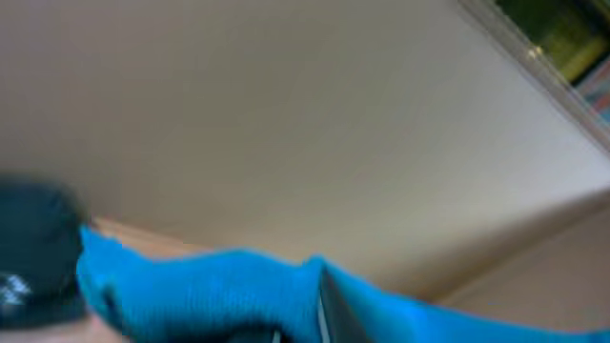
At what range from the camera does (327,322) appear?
0.208 ft

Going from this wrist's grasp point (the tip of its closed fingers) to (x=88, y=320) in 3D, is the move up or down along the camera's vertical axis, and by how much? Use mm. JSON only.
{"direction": "down", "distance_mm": 239}

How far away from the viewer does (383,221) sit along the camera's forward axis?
0.801 meters

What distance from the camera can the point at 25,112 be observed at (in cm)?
52.5

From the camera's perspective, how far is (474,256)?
95.7 cm

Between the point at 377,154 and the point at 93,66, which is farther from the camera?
the point at 377,154

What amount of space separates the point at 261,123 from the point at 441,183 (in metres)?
0.450

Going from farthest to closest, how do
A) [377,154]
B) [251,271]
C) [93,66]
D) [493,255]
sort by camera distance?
[493,255] → [377,154] → [93,66] → [251,271]

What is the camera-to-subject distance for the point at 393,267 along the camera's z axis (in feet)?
3.107

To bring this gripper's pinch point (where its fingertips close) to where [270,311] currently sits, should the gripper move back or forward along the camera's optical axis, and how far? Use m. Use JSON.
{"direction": "back", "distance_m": 0.028}

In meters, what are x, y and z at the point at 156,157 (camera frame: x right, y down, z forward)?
(-0.293, -0.029, 0.608)

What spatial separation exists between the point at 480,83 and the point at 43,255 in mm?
828

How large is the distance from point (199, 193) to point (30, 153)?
314 mm

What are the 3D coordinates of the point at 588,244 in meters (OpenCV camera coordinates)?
(0.780, 0.199, 0.843)

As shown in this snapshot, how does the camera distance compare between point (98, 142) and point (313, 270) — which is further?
point (98, 142)

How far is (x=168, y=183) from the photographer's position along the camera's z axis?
0.652 meters

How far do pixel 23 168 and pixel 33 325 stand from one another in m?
0.292

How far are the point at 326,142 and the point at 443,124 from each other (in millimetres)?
241

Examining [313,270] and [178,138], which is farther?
[178,138]

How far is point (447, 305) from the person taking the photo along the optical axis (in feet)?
3.597

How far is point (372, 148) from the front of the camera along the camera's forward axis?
0.646 m

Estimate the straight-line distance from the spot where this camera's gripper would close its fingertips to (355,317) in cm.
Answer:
3.4

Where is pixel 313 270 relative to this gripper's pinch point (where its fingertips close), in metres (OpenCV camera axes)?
(0.003, -0.007, -0.012)

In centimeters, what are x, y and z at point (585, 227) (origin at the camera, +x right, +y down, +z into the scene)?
(78.8, 15.5, 85.9)

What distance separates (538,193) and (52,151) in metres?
1.105

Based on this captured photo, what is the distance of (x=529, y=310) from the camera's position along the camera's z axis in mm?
901

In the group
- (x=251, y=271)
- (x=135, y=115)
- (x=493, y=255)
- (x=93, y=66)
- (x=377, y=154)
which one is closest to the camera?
(x=251, y=271)
